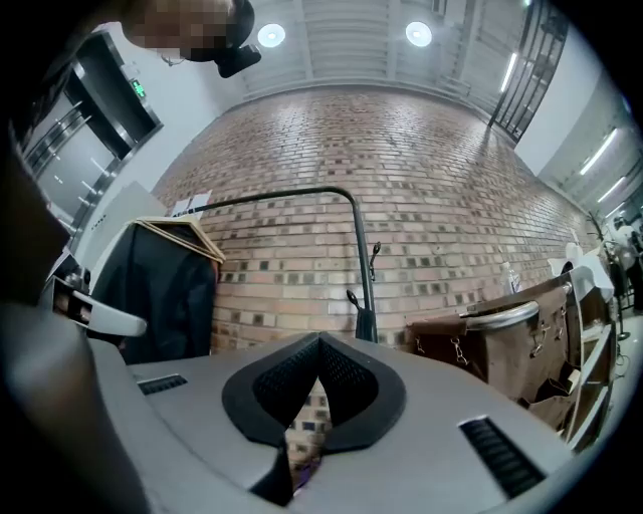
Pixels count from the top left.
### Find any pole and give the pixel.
x=363, y=271

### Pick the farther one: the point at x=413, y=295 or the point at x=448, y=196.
point at x=448, y=196

